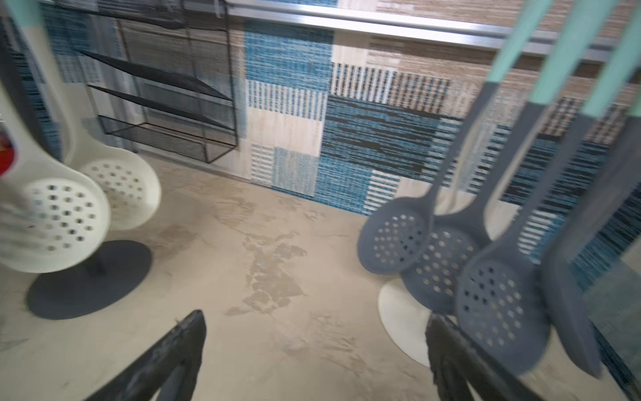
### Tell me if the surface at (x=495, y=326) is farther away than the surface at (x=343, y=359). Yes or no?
no

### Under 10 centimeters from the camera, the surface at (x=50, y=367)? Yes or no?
no

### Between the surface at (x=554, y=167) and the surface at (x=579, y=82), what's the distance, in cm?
37.1 centimeters

